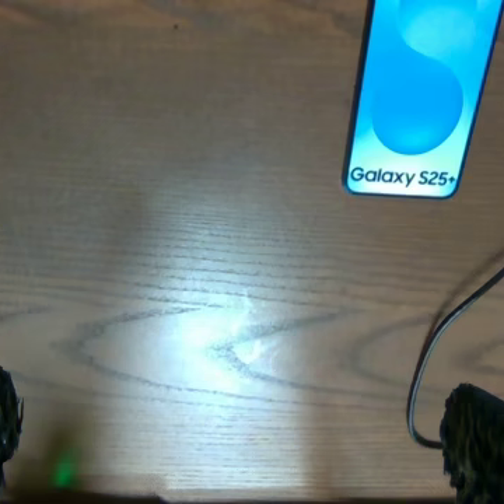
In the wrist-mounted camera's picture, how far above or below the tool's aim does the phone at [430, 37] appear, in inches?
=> up 2.7
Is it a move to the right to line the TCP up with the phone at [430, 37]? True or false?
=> True
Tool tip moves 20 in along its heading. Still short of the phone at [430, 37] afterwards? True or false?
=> False
